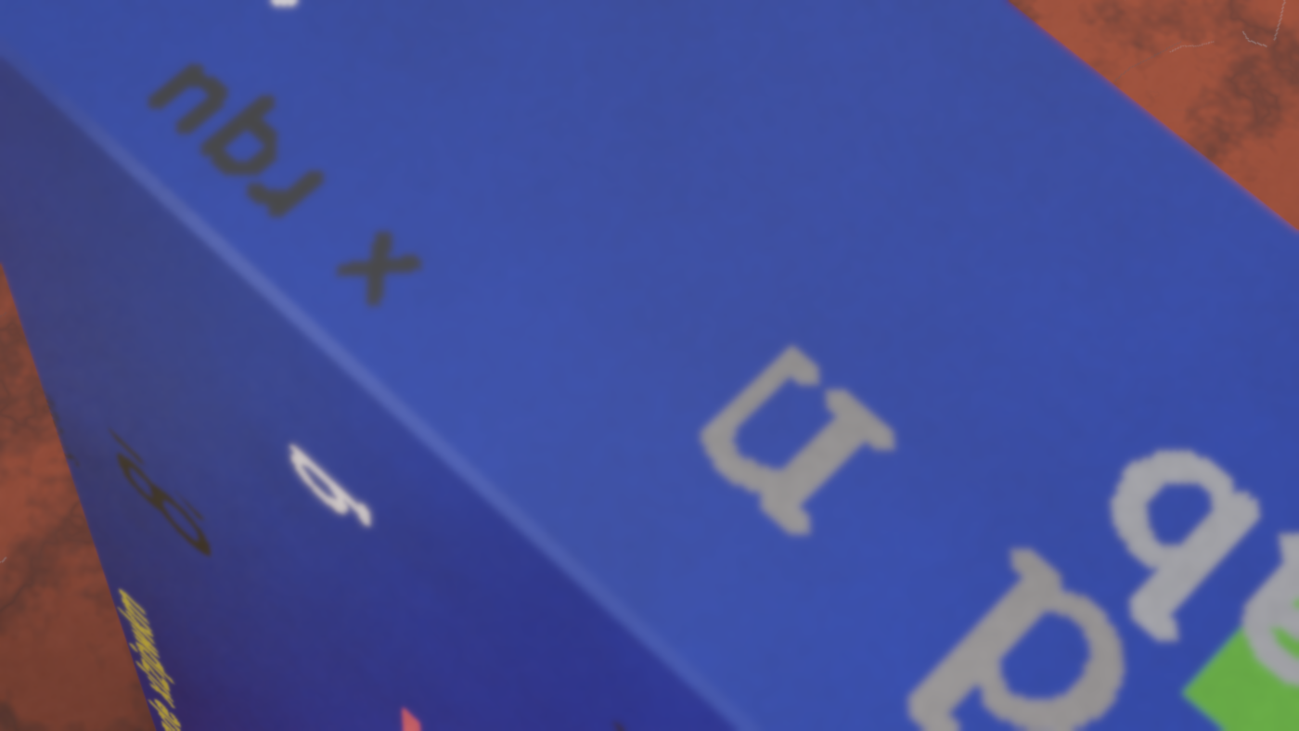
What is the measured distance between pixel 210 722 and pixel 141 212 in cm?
13.8

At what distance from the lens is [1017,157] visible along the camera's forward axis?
189 mm

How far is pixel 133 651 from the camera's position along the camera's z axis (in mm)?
321

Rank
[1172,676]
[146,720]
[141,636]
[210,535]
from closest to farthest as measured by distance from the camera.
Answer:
[1172,676]
[210,535]
[141,636]
[146,720]

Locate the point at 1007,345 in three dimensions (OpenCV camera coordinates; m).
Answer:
(0.025, -0.001, 0.182)

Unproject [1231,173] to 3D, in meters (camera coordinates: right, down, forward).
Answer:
(0.113, -0.037, 0.515)

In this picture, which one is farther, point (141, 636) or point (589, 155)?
point (141, 636)

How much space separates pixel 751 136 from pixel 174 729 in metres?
0.176

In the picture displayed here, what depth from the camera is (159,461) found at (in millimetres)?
240

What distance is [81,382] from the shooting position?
24.1cm

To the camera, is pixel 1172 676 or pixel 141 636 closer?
pixel 1172 676

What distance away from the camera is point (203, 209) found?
0.599 ft

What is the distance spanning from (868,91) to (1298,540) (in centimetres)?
4.4

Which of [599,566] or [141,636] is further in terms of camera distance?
[141,636]

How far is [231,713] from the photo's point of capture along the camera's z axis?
0.986ft

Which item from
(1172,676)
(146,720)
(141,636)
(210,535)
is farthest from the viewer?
(146,720)

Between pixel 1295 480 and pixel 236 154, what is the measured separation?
0.250 ft

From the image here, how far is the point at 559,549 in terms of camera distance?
0.174 metres

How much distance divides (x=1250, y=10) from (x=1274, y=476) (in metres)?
0.370

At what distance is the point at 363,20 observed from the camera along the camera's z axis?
0.190m

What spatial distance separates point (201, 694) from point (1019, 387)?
15.2 cm

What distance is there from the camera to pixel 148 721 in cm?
45.3

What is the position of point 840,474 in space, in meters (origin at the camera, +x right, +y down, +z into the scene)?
(0.013, 0.007, 0.177)
